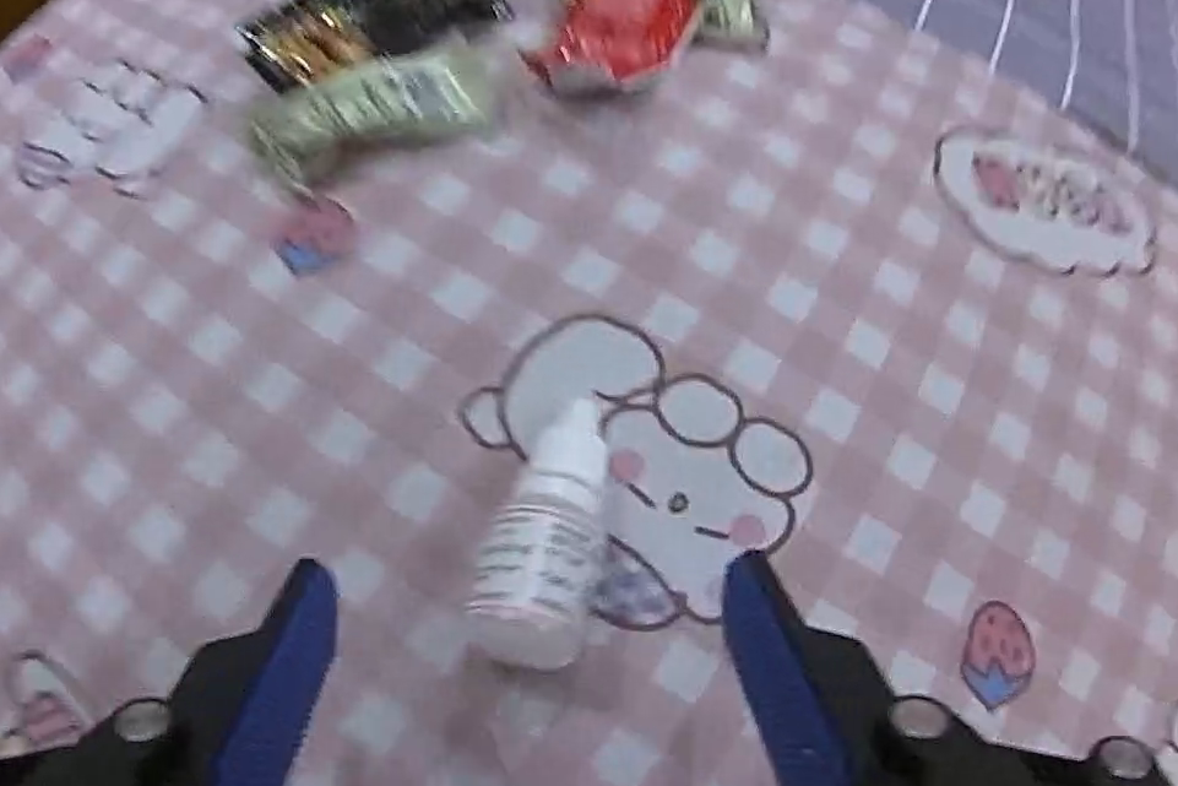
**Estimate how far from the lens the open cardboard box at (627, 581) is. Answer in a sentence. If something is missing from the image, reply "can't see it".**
can't see it

**Locate a round table and estimate the distance from the camera (millimeters). If something is missing from the image, reply "can't see it".**
(950, 320), 176mm

**At which pixel can you see the red wrapper, and how far away, in millimeters? If something is missing from the image, reply "can't see it".**
(619, 32), 210mm

**Could you tell me the width of the small white dropper bottle? Answer in a sentence. If something is missing from the image, reply "can't see it".**
It measures about 23mm.

**Point to a crumpled pale green wrapper. If something is missing from the image, reply "can't see it".**
(374, 112)

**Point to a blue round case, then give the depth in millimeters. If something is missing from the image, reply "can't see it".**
can't see it

